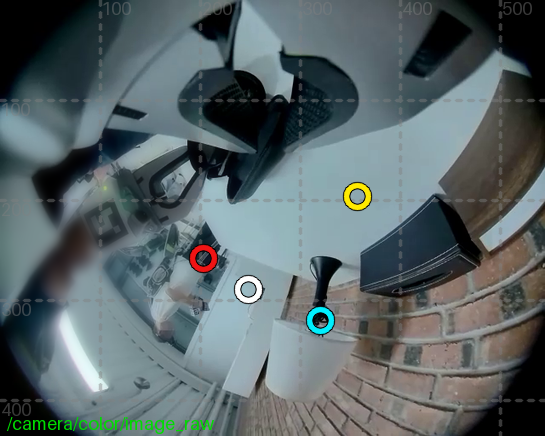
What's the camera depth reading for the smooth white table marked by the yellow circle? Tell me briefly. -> Around 18 cm.
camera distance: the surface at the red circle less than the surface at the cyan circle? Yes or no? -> no
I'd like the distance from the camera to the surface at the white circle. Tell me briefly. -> The camera is 221 cm from the surface at the white circle.
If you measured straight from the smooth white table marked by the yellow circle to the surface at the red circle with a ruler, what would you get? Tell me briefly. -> Somewhere around 133 cm.
